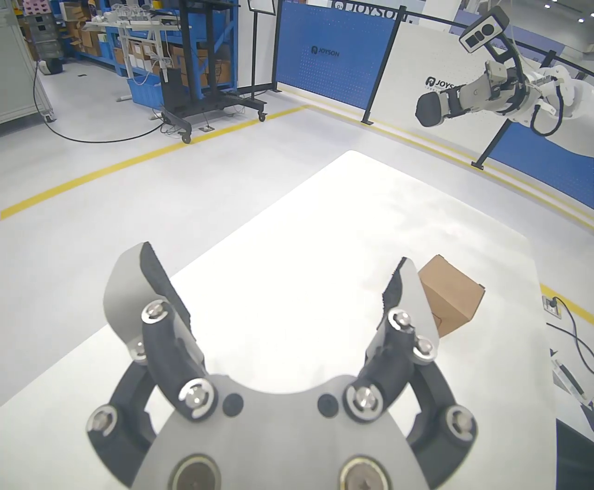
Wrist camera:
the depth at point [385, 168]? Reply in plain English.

Around 70.1 centimetres.

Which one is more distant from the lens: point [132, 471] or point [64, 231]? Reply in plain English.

Point [64, 231], it's more distant.

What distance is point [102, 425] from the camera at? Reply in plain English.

It's about 6.0 centimetres away.

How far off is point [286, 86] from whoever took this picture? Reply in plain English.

Maybe 325.9 centimetres.

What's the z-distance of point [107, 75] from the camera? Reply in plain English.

The camera is 303.3 centimetres from point [107, 75].

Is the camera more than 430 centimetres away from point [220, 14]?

nope

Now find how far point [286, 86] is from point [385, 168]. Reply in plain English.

That's roughly 338.1 centimetres.

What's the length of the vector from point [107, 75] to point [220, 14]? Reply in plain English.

Approximately 218.1 centimetres.

